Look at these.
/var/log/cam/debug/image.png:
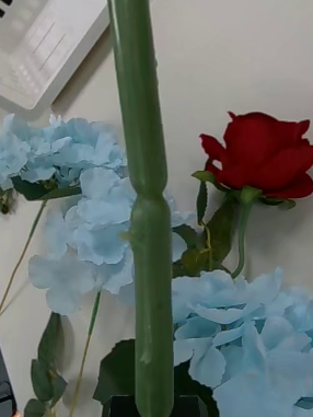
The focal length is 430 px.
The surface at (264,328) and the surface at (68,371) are 278 mm apart.
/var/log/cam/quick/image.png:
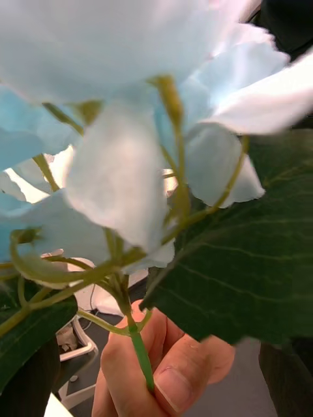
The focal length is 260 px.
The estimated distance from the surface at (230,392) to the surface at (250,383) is 124 mm.
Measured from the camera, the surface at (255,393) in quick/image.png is 1311 mm away.
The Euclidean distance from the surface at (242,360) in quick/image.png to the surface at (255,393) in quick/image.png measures 218 mm.
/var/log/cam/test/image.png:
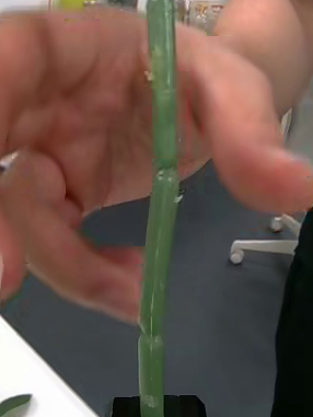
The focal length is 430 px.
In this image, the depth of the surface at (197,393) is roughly 1319 mm.
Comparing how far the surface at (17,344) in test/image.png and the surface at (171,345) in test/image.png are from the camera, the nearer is the surface at (17,344) in test/image.png.
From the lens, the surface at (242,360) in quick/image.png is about 1525 mm away.
